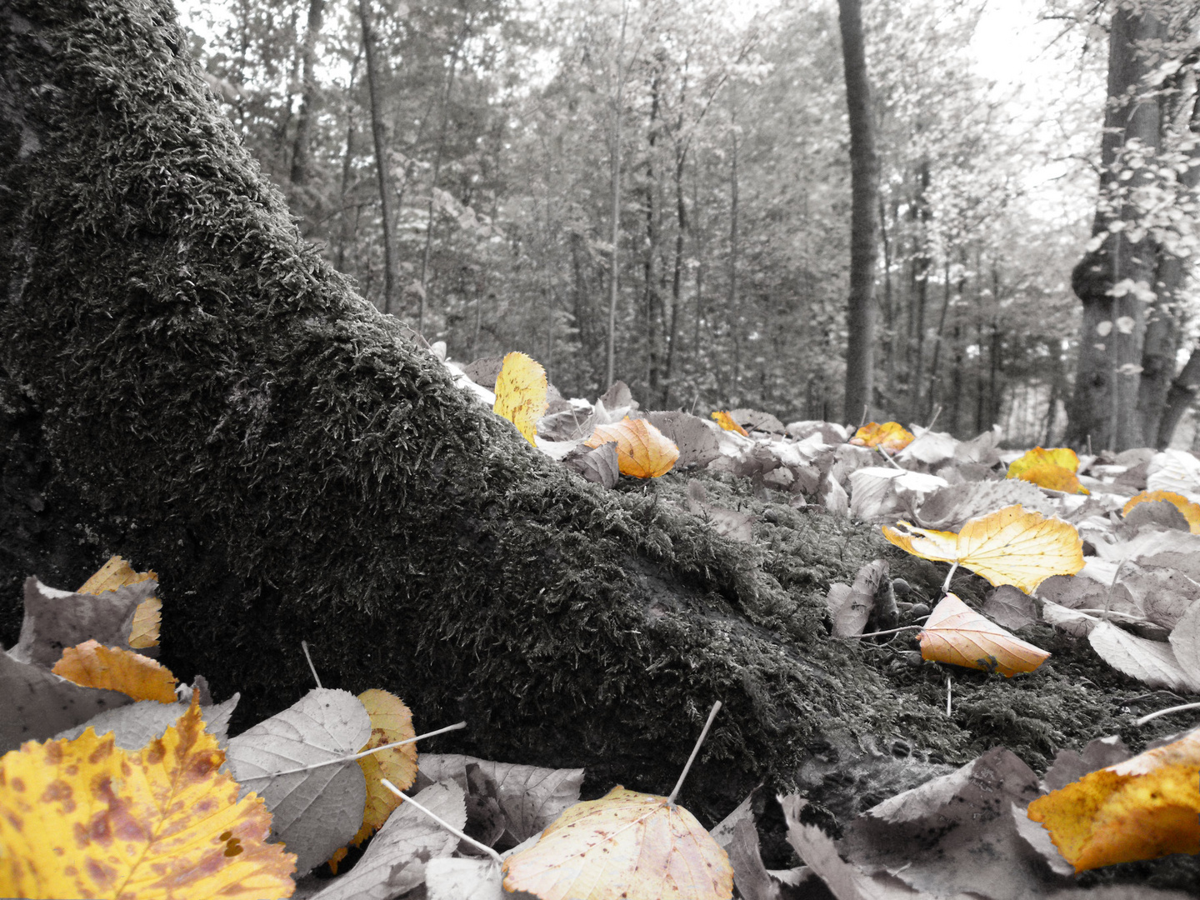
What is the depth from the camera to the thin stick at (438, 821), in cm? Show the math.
Opposite edges: (380, 781), (502, 861)
Actual size parallel to the image plane: about 5.1 cm
Size in pixels = sqrt((502 - 380)^2 + (861 - 781)^2) = 146 px
Focal length: about 840 px
Distance = focal length * actual size / size in pixels = 840 * 5.1 / 146 = 29.3 cm
